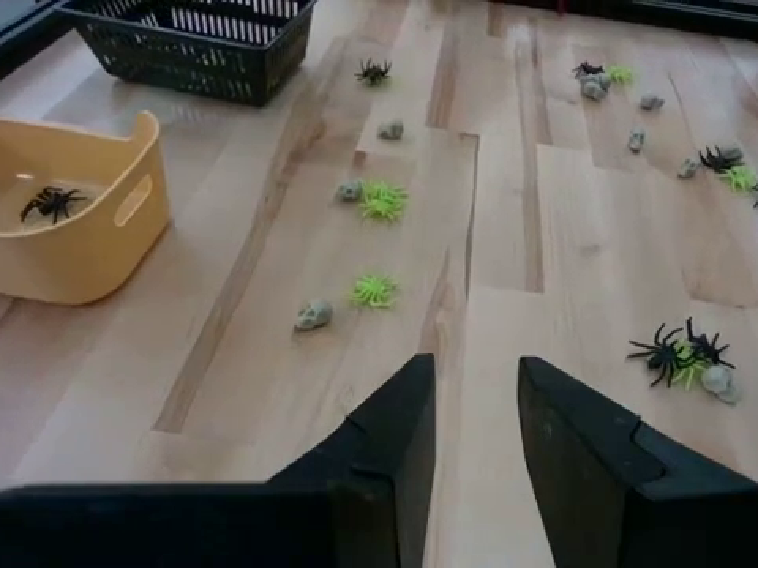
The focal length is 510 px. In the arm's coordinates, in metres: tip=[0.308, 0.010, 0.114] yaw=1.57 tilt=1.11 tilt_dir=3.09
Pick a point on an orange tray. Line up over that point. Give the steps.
Orange tray: at (60, 262)
Where the gripper would land: (426, 552)
Gap right in the image ≈ -0.167 m
Gap up in the image ≈ 0.100 m
Image right, in the arm's axes = (cos(yaw), sin(yaw)) = (cos(1.57), sin(1.57)) = (0.001, 1.000)
Image up, in the arm's axes = (-sin(yaw), cos(yaw)) = (-1.000, 0.001)
Move = gap right × image right + gap up × image up = -0.167 × (0.001, 1.000) + 0.100 × (-1.000, 0.001) = (-0.100, -0.167) m
New position = tip + move = (0.308, 0.010) + (-0.100, -0.167) = (0.208, -0.157) m
Distance to move = √((-0.100)² + (-0.167)²) = 0.195 m
Lined up to begin with (within 0.02 m)? 0.195 ≥ 0.02, so no
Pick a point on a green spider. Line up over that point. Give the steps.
Green spider: at (376, 286)
Where the gripper would land: (426, 552)
Gap right in the image ≈ -0.029 m
Gap up in the image ≈ 0.133 m
Image right, in the arm's axes = (cos(yaw), sin(yaw)) = (cos(1.57), sin(1.57)) = (0.001, 1.000)
Image up, in the arm's axes = (-sin(yaw), cos(yaw)) = (-1.000, 0.001)
Move = gap right × image right + gap up × image up = -0.029 × (0.001, 1.000) + 0.133 × (-1.000, 0.001) = (-0.133, -0.029) m
New position = tip + move = (0.308, 0.010) + (-0.133, -0.029) = (0.175, -0.019) m
Distance to move = √((-0.133)² + (-0.029)²) = 0.136 m
Lined up to begin with (within 0.02 m)? 0.136 ≥ 0.02, so no
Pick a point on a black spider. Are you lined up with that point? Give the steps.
Black spider: at (54, 199)
Where the gripper would land: (426, 552)
Gap right in the image ≈ -0.218 m
Gap up in the image ≈ 0.176 m
Image right, in the arm's axes = (cos(yaw), sin(yaw)) = (cos(1.57), sin(1.57)) = (0.001, 1.000)
Image up, in the arm's axes = (-sin(yaw), cos(yaw)) = (-1.000, 0.001)
Move = gap right × image right + gap up × image up = -0.218 × (0.001, 1.000) + 0.176 × (-1.000, 0.001) = (-0.176, -0.218) m
New position = tip + move = (0.308, 0.010) + (-0.176, -0.218) = (0.132, -0.208) m
Distance to move = √((-0.176)² + (-0.218)²) = 0.280 m
Lined up (within 0.02 m)? 0.280 ≥ 0.02, so no
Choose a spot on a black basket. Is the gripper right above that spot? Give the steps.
Black basket: at (215, 48)
Where the gripper would land: (426, 552)
Gap right in the image ≈ -0.152 m
Gap up in the image ≈ 0.296 m
Image right, in the arm's axes = (cos(yaw), sin(yaw)) = (cos(1.57), sin(1.57)) = (0.001, 1.000)
Image up, in the arm's axes = (-sin(yaw), cos(yaw)) = (-1.000, 0.001)
Move = gap right × image right + gap up × image up = -0.152 × (0.001, 1.000) + 0.296 × (-1.000, 0.001) = (-0.296, -0.152) m
New position = tip + move = (0.308, 0.010) + (-0.296, -0.152) = (0.012, -0.142) m
Distance to move = √((-0.296)² + (-0.152)²) = 0.333 m
Lined up (within 0.02 m)? 0.333 ≥ 0.02, so no
